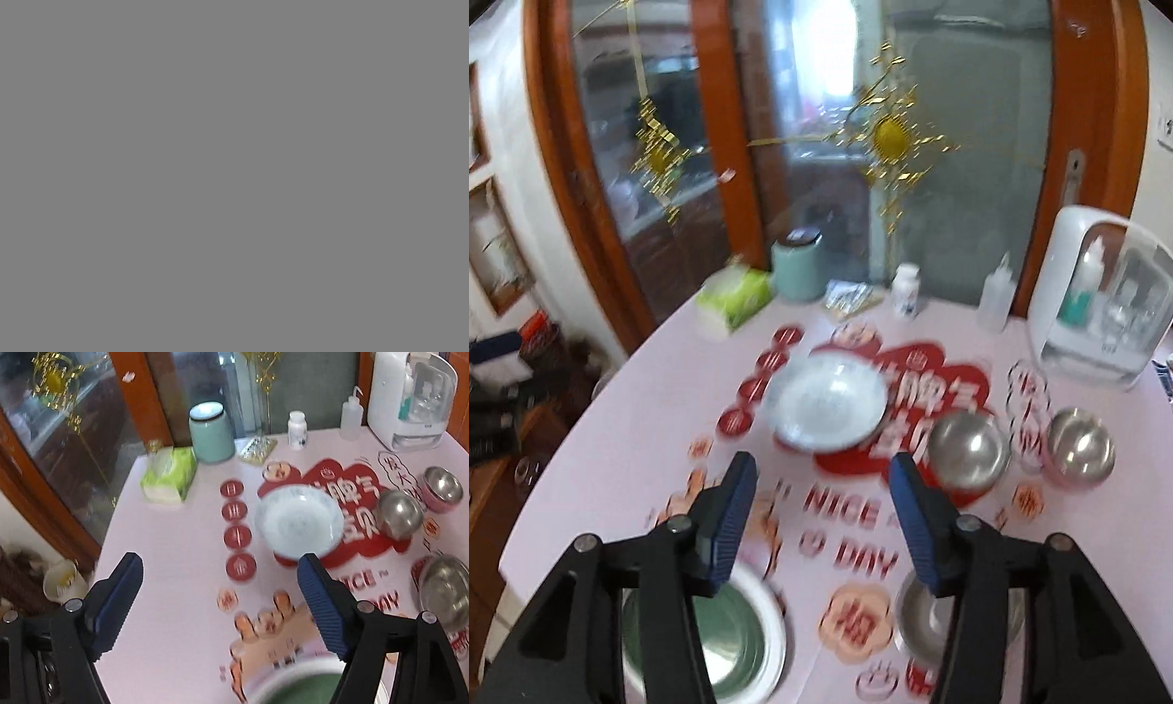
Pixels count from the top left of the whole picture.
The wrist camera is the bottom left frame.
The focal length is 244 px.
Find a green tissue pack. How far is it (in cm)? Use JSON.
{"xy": [169, 475], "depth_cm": 55.6}
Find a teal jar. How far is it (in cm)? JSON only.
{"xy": [211, 433], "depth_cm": 58.5}
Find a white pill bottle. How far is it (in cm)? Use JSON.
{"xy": [296, 431], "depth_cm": 58.7}
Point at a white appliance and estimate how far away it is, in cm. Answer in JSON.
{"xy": [410, 398], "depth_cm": 45.9}
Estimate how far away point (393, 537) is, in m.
0.371
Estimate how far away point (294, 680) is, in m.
0.263
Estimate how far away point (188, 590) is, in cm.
41.6
